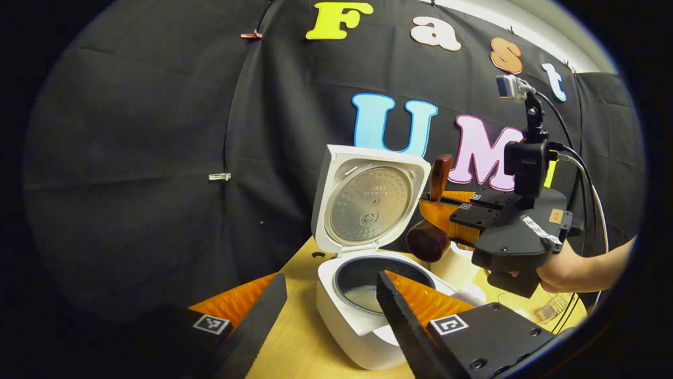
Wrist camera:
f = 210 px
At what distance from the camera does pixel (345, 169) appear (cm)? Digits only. 34.4
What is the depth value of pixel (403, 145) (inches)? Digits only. 29.1
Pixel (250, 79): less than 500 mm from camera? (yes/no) No.
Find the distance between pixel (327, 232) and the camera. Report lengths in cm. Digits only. 40.4
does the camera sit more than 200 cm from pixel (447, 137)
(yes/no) No.
